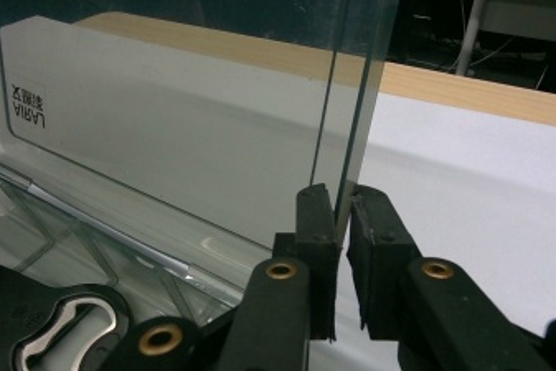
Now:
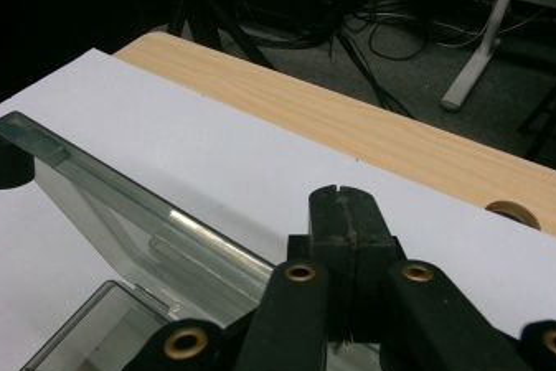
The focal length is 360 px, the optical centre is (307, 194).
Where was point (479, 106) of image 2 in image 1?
hidden
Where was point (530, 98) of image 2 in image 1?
hidden
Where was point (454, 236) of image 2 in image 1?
[427, 133]
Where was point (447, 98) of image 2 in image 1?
hidden
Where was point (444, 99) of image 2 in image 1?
hidden
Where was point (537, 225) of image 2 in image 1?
hidden
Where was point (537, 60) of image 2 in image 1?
hidden
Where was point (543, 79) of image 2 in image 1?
hidden
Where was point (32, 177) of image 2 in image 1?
moved
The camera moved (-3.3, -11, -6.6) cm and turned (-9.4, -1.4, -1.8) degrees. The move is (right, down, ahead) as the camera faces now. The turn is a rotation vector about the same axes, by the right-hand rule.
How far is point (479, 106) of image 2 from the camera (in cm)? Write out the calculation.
Same point in image 1: hidden, so can't triangulate
Depth by eye ≈ 131.7 cm
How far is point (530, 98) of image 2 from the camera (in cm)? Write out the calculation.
Same point in image 1: hidden, so can't triangulate
Depth by eye ≈ 133.2 cm
